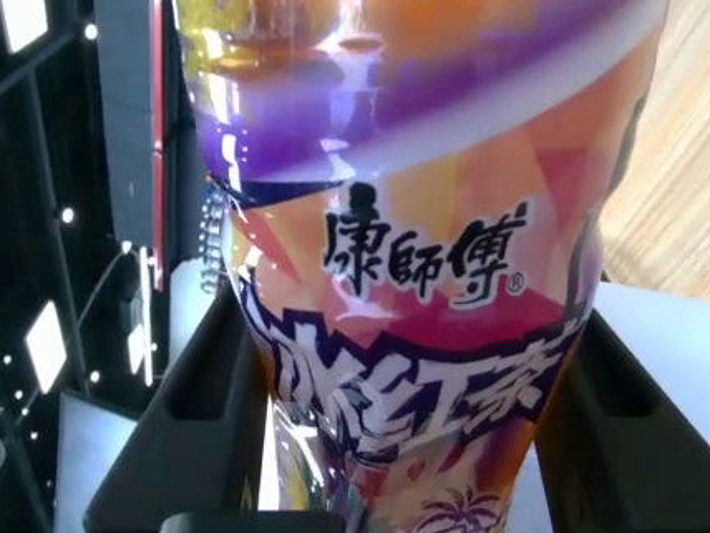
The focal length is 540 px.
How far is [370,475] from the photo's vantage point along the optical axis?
0.086m

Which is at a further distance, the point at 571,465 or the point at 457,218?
the point at 571,465

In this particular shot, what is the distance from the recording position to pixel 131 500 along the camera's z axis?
0.218ft

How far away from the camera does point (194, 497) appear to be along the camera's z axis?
0.220ft

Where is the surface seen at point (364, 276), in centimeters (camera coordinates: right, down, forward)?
(0.1, 0.1, 6.6)

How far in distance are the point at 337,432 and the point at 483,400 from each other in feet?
0.073

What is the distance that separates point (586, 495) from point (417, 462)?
0.081 feet

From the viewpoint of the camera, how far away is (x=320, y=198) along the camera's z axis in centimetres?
6.2

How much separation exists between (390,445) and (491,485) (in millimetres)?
25

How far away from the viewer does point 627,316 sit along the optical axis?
14.6cm

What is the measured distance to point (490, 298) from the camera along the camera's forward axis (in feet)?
0.223

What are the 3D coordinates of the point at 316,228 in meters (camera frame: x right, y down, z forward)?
(-0.005, -0.004, 0.064)

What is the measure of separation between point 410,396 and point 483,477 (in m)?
0.028

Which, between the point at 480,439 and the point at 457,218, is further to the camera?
the point at 480,439

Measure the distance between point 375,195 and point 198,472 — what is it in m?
0.043

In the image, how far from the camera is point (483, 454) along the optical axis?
0.087 meters

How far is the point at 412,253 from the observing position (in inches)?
2.50

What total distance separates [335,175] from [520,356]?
0.037m

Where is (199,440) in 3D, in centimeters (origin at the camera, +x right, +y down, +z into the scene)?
(-2.1, 2.4, 7.5)

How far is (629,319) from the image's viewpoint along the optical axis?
5.74 inches
